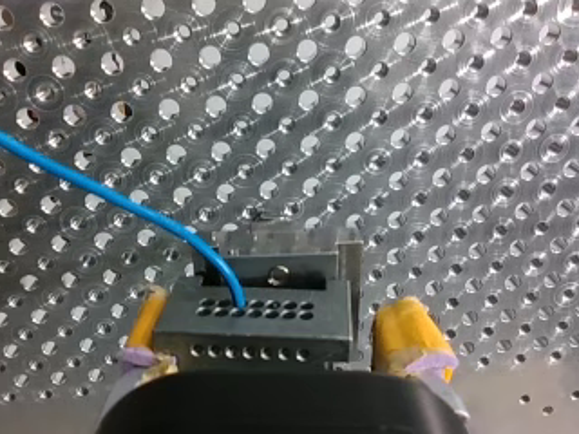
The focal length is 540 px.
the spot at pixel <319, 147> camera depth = 9.6 in.
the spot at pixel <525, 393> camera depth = 12.4 in.
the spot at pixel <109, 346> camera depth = 10.9 in.
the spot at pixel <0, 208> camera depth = 9.7 in.
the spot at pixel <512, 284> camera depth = 11.2 in.
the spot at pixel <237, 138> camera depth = 9.4 in.
